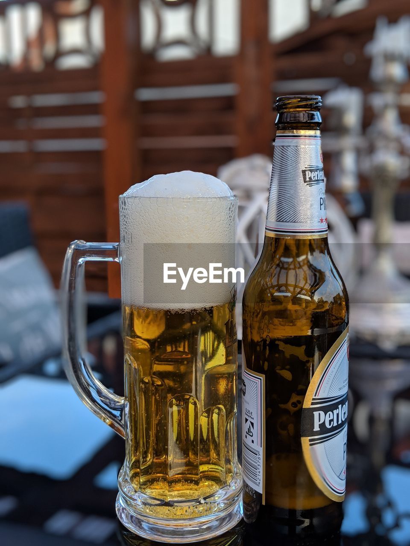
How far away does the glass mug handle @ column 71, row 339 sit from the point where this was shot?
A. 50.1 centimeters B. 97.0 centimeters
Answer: A
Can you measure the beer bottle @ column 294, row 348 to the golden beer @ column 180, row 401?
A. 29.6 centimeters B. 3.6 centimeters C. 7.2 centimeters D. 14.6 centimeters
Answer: C
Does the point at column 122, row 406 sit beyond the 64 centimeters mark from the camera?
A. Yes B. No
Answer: B
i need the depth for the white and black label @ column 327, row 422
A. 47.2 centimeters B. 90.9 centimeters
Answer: A
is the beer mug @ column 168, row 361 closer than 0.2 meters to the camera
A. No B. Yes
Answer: A
